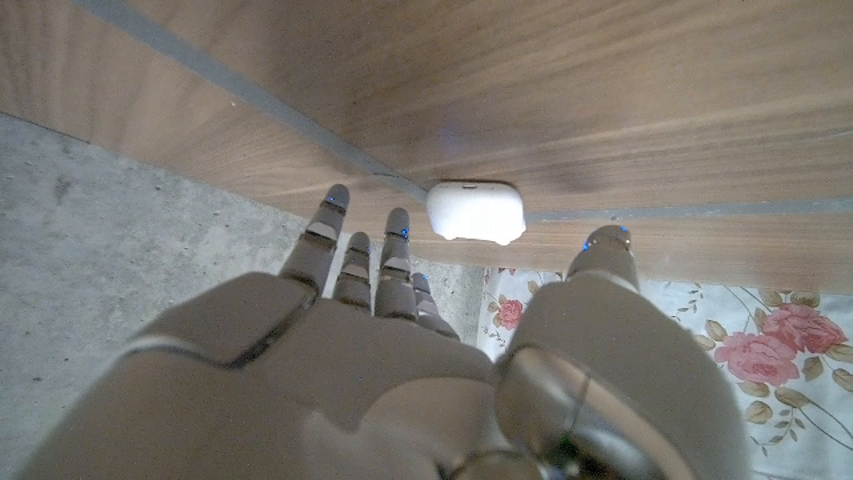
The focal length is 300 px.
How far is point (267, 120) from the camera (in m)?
0.148
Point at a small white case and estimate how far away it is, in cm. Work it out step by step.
Pixel: (475, 208)
Edge pixels: (427, 210), (523, 215)
Span in pixels = sqrt((523 - 427)^2 + (215 - 210)^2) = 96 px
Physical span: about 5.7 cm
Distance from the camera = focal length * physical span / span in pixels = 300 * 5.7 / 96 = 17.8 cm
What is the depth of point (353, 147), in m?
0.159
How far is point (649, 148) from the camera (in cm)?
11.6
